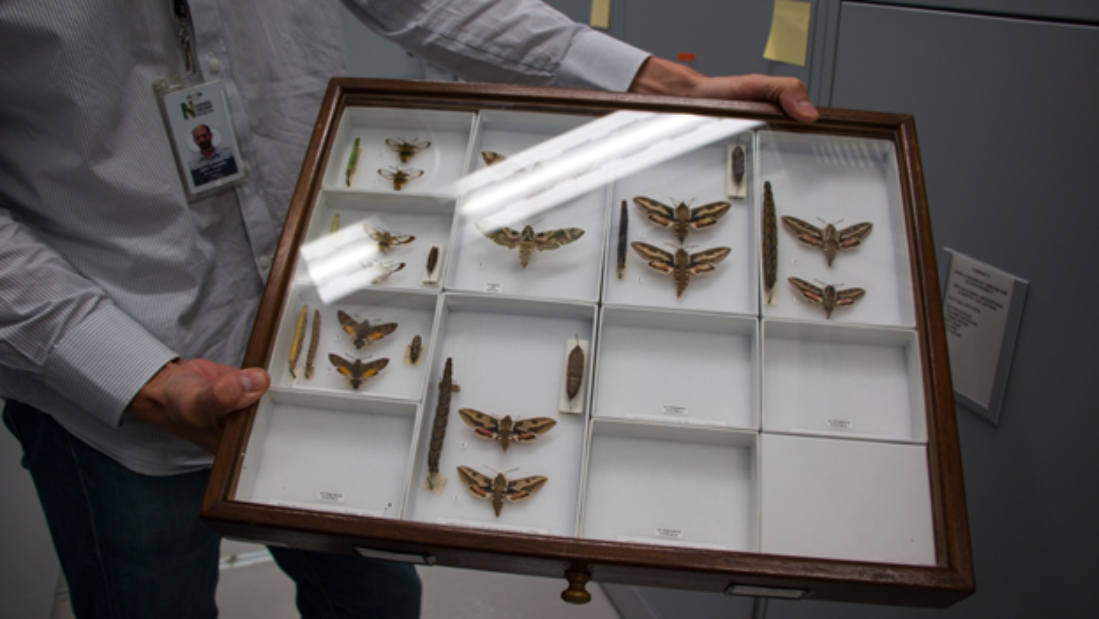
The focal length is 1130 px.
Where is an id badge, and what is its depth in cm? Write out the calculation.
Location: (201, 136)
Endpoints: (182, 85), (219, 189)
Size in the image = sqrt((219 - 182)**2 + (189 - 85)**2) = 110 px
Physical size ~ 8.8 cm
Distance = focal length * physical size / size in the image = 1130 * 8.8 / 110 = 90.4 cm
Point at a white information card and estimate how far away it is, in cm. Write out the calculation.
Location: (981, 330)
Endpoints: (978, 261), (985, 417)
Size in the image = sqrt((985 - 978)**2 + (417 - 261)**2) = 156 px
Physical size ~ 13.9 cm
Distance = focal length * physical size / size in the image = 1130 * 13.9 / 156 = 100.7 cm
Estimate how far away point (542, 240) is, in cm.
92.4
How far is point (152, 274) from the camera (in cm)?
89.7
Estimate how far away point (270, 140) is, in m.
0.958
